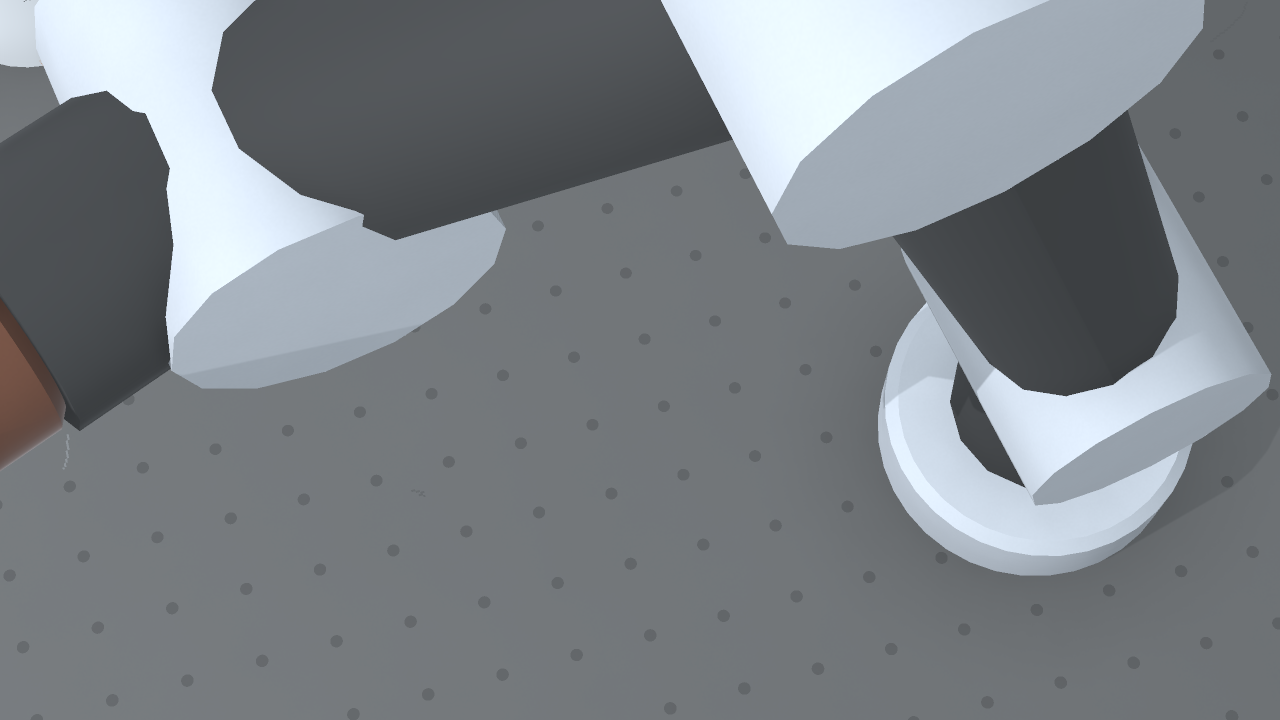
[INFO] camera depth of point 18,118 (inches): 34
[INFO] camera proximity point 1125,188 vs point 962,340: point 1125,188
[INFO] point 1026,529-point 1061,276 closer to camera: point 1061,276
[INFO] point 615,465 camera range (inches): 32
[INFO] distance from point 1181,320 to point 1061,276 (inches): 6
